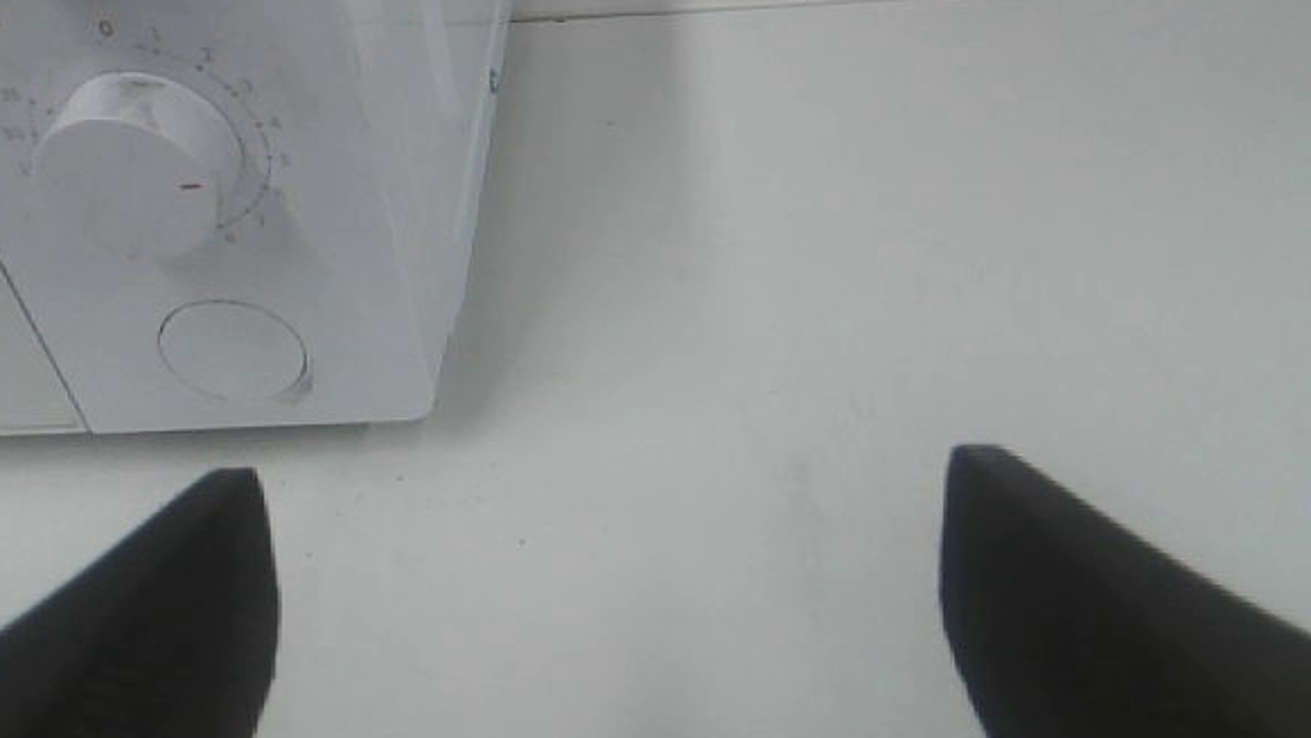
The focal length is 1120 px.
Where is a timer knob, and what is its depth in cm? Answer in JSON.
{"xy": [141, 172], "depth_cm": 22.8}
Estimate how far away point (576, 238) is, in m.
0.387
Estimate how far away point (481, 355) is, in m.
0.342
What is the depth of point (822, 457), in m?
0.311
